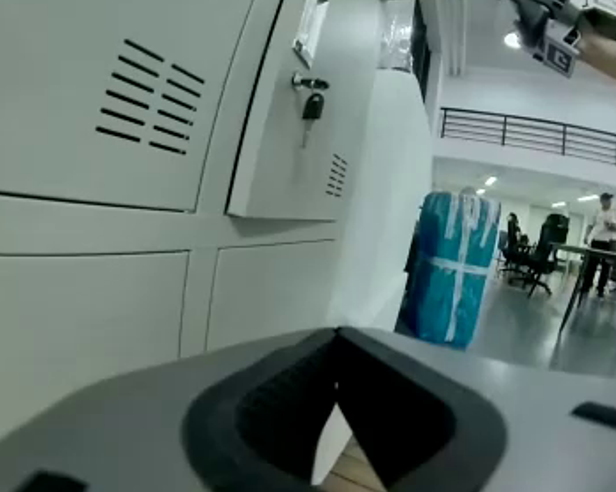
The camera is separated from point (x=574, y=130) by 3.4 m.
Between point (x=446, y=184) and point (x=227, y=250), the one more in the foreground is point (x=227, y=250).
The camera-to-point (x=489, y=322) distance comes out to 1.9 m.
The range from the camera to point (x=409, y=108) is 0.5 m.
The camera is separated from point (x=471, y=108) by 4.6 m.
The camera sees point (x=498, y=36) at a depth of 3.4 m.
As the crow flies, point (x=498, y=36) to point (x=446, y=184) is 3.3 m.
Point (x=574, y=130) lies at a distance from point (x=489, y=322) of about 4.8 m.
